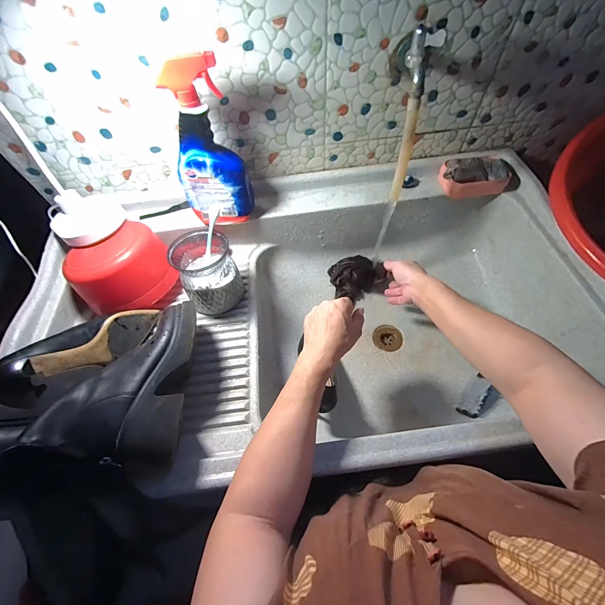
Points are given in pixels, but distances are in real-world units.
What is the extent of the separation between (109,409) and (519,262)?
0.746 m

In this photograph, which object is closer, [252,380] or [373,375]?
[252,380]

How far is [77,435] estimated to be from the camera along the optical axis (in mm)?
325

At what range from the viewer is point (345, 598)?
0.623 ft

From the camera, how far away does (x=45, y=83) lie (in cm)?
43.8

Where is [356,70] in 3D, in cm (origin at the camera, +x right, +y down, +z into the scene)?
(8.9, -38.0, 47.7)

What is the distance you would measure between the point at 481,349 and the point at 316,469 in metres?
0.264

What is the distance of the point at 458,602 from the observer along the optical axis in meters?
0.172

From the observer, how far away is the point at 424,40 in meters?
0.405

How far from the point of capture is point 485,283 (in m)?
0.675

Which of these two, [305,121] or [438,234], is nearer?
[305,121]

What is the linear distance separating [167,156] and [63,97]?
158 millimetres

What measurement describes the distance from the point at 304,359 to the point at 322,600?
0.761 feet

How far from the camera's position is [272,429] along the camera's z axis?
339mm

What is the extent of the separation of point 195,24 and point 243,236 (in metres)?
0.331

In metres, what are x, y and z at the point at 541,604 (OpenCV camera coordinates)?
(0.125, 0.157, 0.152)

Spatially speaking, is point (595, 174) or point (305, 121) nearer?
point (305, 121)

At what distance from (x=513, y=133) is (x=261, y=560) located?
0.817 metres

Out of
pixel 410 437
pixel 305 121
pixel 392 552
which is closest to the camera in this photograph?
pixel 392 552

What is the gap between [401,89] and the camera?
507mm

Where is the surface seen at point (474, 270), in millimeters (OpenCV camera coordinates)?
(411, -76, 697)

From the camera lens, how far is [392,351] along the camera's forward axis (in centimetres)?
65.0

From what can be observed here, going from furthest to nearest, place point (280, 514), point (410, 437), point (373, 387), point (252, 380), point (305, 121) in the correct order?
point (373, 387), point (305, 121), point (252, 380), point (410, 437), point (280, 514)
